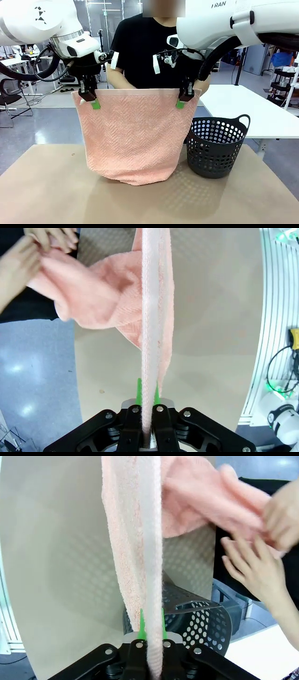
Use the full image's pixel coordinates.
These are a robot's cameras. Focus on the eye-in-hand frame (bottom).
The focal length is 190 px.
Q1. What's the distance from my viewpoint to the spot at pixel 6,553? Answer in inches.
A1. The camera is 15.4 inches from the spot at pixel 6,553.

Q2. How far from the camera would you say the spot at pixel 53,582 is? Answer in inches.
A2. 17.5 inches, roughly.

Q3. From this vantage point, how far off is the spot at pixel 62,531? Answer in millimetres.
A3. The camera is 423 millimetres from the spot at pixel 62,531.

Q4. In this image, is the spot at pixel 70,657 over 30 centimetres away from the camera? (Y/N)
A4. Y

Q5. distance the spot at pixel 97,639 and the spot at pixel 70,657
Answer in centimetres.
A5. 11.0 centimetres or so.

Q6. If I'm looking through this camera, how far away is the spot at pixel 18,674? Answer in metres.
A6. 1.348 metres.

